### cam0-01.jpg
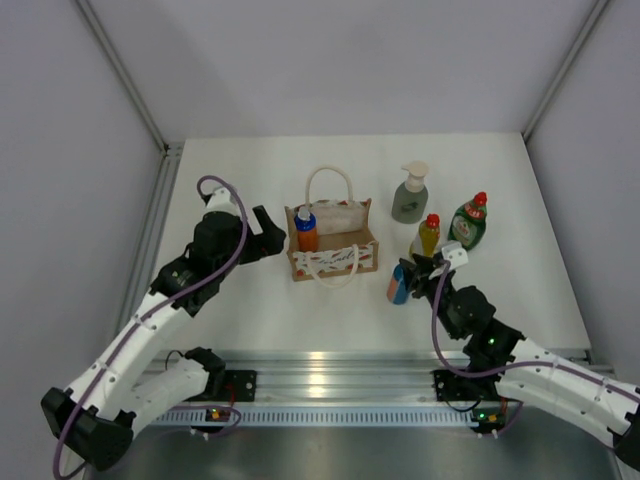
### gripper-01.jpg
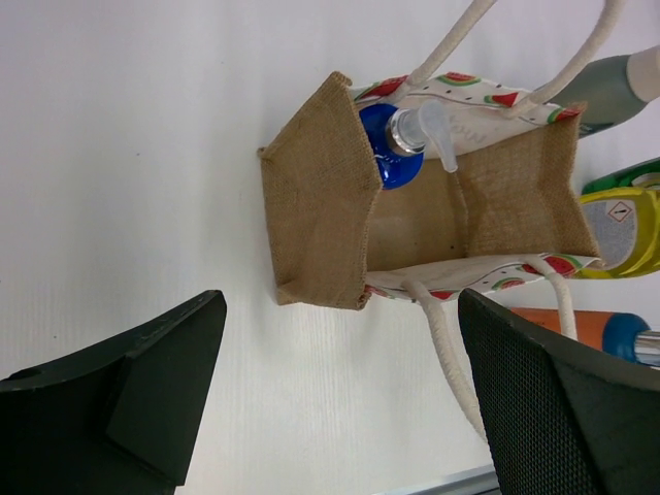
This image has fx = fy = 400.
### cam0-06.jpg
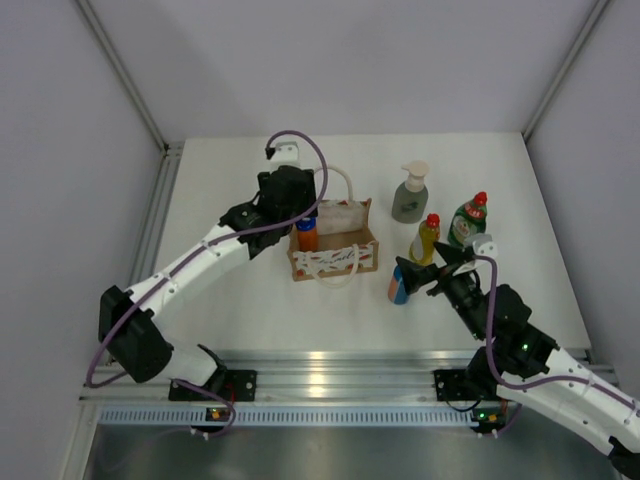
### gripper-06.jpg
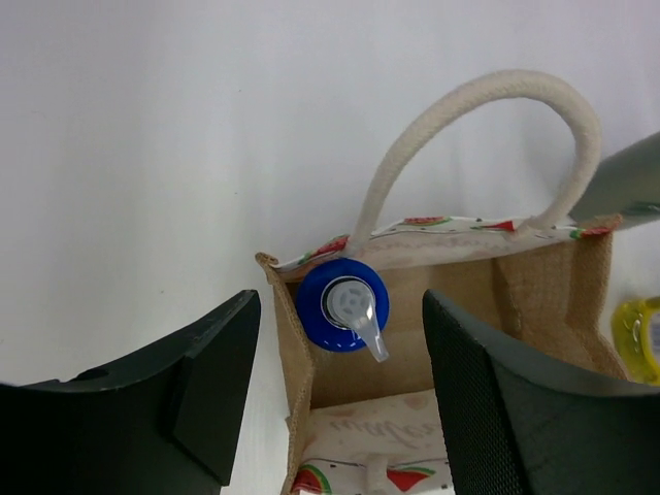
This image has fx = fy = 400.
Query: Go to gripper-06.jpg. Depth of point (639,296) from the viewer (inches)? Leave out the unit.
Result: 15.5
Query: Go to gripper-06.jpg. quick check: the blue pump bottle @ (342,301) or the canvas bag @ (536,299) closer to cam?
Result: blue pump bottle
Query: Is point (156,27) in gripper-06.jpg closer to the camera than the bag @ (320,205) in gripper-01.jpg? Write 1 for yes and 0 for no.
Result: 0
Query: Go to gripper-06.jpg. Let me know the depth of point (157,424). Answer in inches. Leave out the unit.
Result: 2.8
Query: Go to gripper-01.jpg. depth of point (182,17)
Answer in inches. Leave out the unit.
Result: 13.5
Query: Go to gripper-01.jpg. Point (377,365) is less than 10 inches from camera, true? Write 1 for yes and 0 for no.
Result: 0
